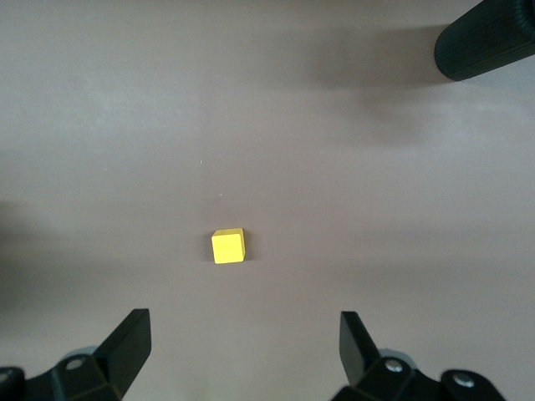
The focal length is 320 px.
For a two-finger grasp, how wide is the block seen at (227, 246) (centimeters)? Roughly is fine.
approx. 5 centimeters
